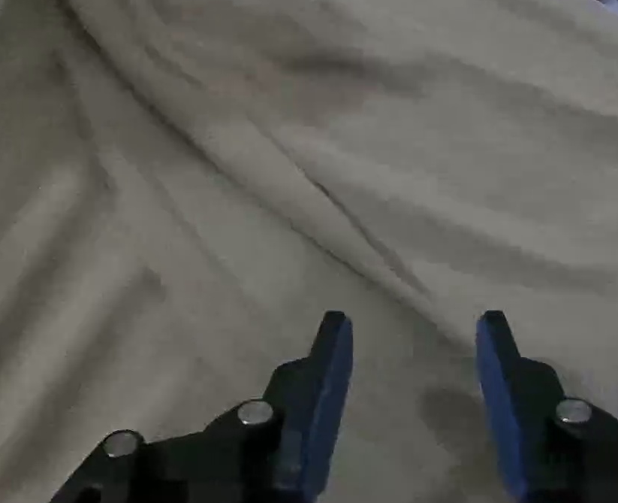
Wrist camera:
What depth would a depth sensor at the camera report for the spot at pixel <323, 53>?
(A) 16.9 inches
(B) 8.5 inches
Answer: (B) 8.5 inches
is the camera less than 10 inches away from the spot at pixel <58, 356>
(A) No
(B) Yes
Answer: (B) Yes
Tell me if the spot at pixel <540, 51> is nearer to the camera than 4 inches.
(A) No
(B) Yes
Answer: (A) No
what is distance of the spot at pixel <260, 69> to the camera
(A) 4.1 inches
(B) 8.3 inches
Answer: (B) 8.3 inches
